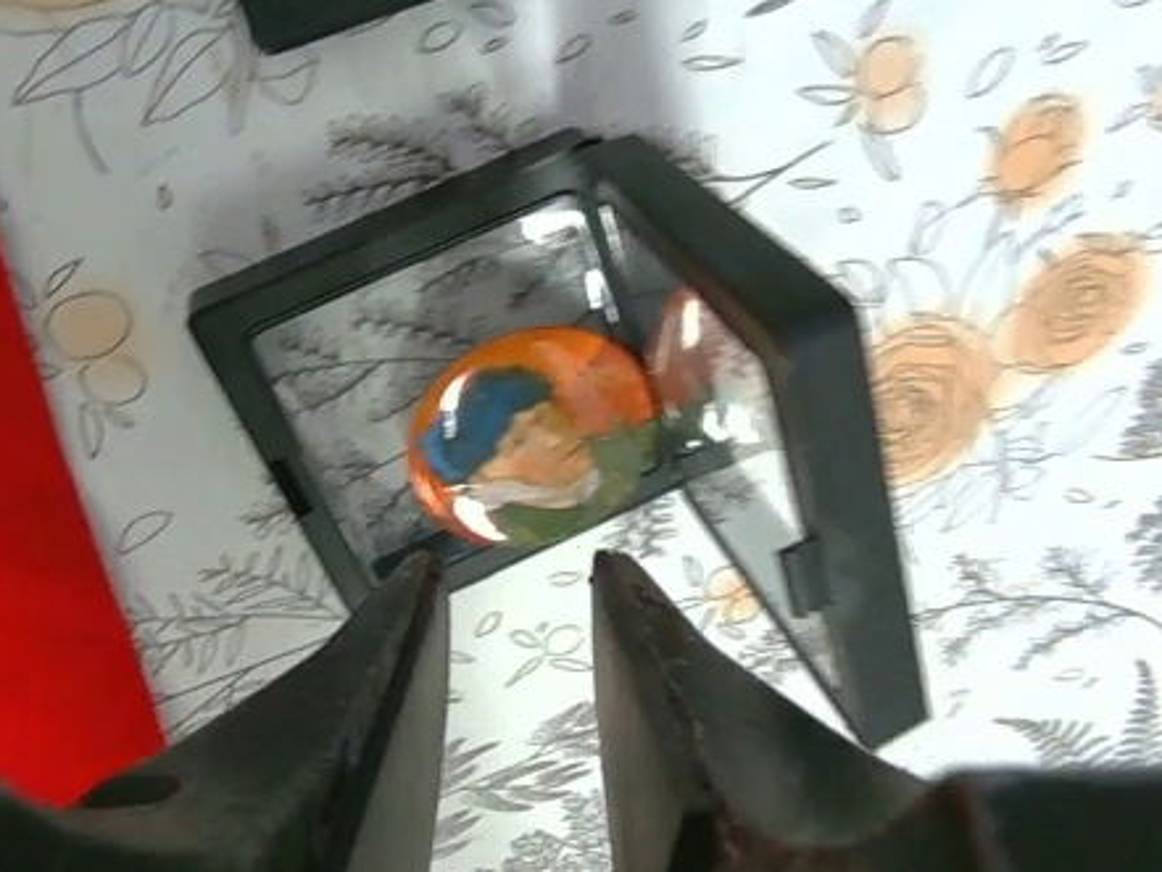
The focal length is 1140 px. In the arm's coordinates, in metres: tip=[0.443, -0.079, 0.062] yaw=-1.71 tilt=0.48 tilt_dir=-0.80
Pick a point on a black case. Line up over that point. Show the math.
Black case: at (649, 241)
Spot straight below the gripper: (452, 448)
Offset right in the picture ≈ 0.025 m
Offset up in the picture ≈ 0.036 m
Picture right, in the arm's axes = (cos(yaw), sin(yaw)) = (cos(-1.71), sin(-1.71)) = (-0.139, -0.990)
Picture up, in the arm's axes = (-sin(yaw), cos(yaw)) = (0.990, -0.139)
Move = offset right × picture right + offset up × picture up = 0.025 × (-0.139, -0.990) + 0.036 × (0.990, -0.139) = (0.032, -0.030) m
Goal = tip + move = (0.443, -0.079) + (0.032, -0.030) = (0.475, -0.109) m
Distance to move = √(0.032² + (-0.030)²) = 0.044 m
Lined up already (within 0.02 m)? 0.044 ≥ 0.02, so no
